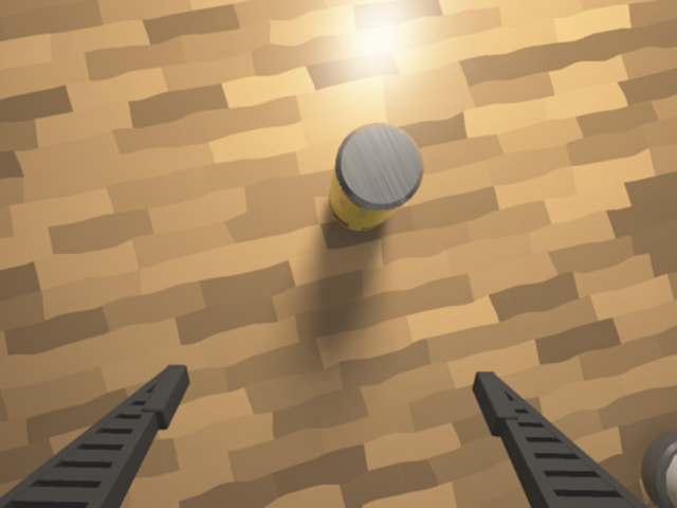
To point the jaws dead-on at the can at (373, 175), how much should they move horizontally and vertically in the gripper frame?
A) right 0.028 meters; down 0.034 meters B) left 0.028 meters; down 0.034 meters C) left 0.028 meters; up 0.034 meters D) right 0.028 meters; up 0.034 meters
D)

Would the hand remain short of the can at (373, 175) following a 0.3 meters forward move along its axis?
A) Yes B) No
B)

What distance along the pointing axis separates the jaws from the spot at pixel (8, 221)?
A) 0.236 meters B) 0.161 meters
A)

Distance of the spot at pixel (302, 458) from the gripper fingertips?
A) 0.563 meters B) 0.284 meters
B)

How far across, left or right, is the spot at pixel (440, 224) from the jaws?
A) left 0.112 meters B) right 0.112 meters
B)

